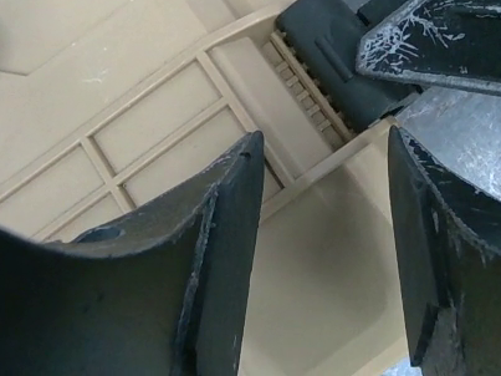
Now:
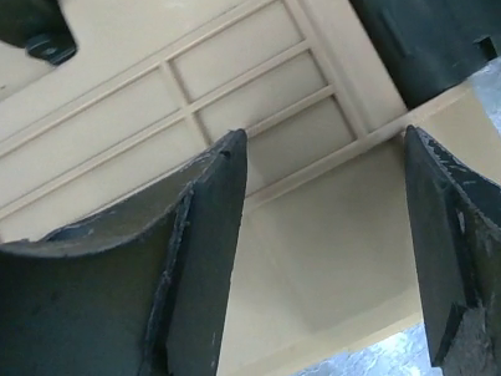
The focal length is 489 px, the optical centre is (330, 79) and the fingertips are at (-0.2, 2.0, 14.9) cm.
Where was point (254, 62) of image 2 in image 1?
[175, 126]
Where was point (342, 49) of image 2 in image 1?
[259, 101]
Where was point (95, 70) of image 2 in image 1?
[13, 157]
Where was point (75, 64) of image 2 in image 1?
out of view
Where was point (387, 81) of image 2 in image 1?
[308, 125]
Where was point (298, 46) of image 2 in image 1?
[217, 104]
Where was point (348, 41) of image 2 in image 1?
[265, 93]
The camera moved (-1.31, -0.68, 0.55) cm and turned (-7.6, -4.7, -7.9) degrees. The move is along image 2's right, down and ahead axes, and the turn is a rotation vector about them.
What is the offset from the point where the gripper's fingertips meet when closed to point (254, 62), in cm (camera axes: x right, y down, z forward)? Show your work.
Match in image 1: (175, 126)
Lens distortion: small
Without the rotation = (175, 126) rotated by (7.6, 4.7, 7.9) degrees = (218, 42)
Disparity in x = 218 - 254 = -36 px
Pixels from centre = 218 - 330 = -112 px
Depth = (focal length * move right - pixels from centre * move ahead) / disparity = (489 * (-1.31) - (-112) * 0.55) / (-36) = (-640.59 - (-61.6)) / (-36) = -578.99 / (-36) = 16.1 cm
Right of the camera = (x - centre x) * depth / focal length = (254 - 330) * 16.1 / 489 = -2.5 cm
Down from the camera = (y - centre y) * depth / focal length = (62 - 79) * 16.1 / 489 = -0.6 cm
Offset = (right, down, depth) - fingertips = (-2.5, -0.6, 16.1) - (-0.2, 2.0, 14.9) = (-2.3, -2.6, 1.2) cm
Between the fingers? no
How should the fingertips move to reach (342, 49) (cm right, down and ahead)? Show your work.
Match in image 1: (259, 101)
Lens distortion: small
Without the rotation = (259, 101) rotated by (7.6, 4.7, 7.9) degrees = (301, 29)
Disparity in x = 301 - 342 = -41 px
Pixels from centre = 301 - 330 = -29 px
Depth = (focal length * move right - pixels from centre * move ahead) / disparity = (489 * (-1.31) - (-29) * 0.55) / (-41) = (-640.59 - (-15.95)) / (-41) = -624.64 / (-41) = 15.2 cm
Right of the camera = (x - centre x) * depth / focal length = (342 - 330) * 15.2 / 489 = 0.4 cm
Down from the camera = (y - centre y) * depth / focal length = (49 - 79) * 15.2 / 489 = -0.9 cm
Offset = (right, down, depth) - fingertips = (0.4, -0.9, 15.2) - (-0.2, 2.0, 14.9) = (0.6, -2.9, 0.3) cm
Between the fingers? no
